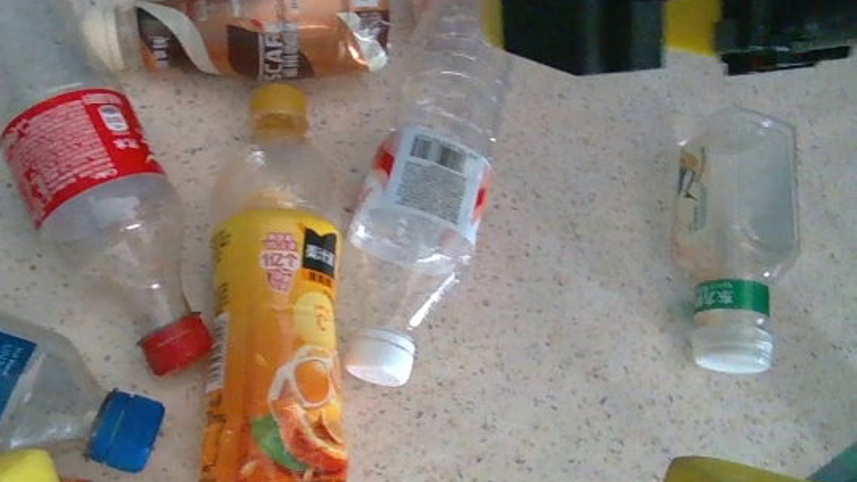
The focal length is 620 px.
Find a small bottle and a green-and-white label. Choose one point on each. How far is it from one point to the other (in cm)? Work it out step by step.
Small bottle: pixel (735, 217), depth ≈ 37.0 cm
Green-and-white label: pixel (721, 293), depth ≈ 36.4 cm
Offset across the image ≈ 4.7 cm
Depth offset = 37.0 - 36.4 = 0.6 cm
Total distance = sqrt(offset across the image^2 + depth offset^2) = sqrt(4.7^2 + 0.6^2) = 4.7 cm
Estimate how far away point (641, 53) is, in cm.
18.1
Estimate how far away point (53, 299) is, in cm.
29.5
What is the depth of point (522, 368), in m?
0.35
